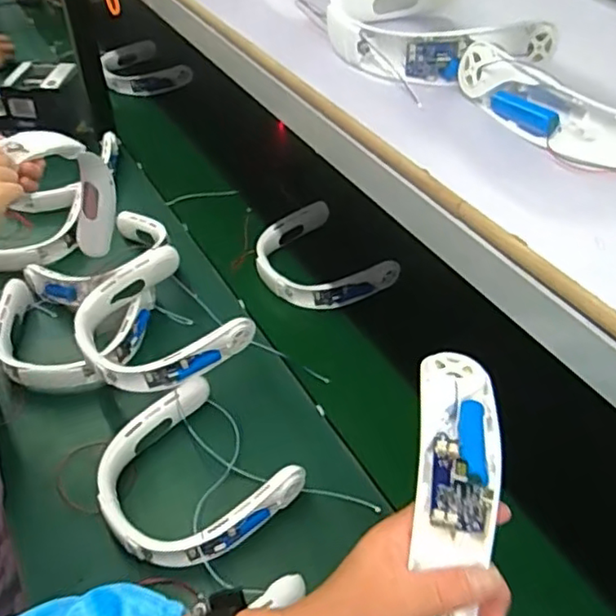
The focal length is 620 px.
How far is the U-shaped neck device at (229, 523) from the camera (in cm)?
79.4
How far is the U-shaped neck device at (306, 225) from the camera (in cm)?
116.4
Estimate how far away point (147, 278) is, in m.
0.90
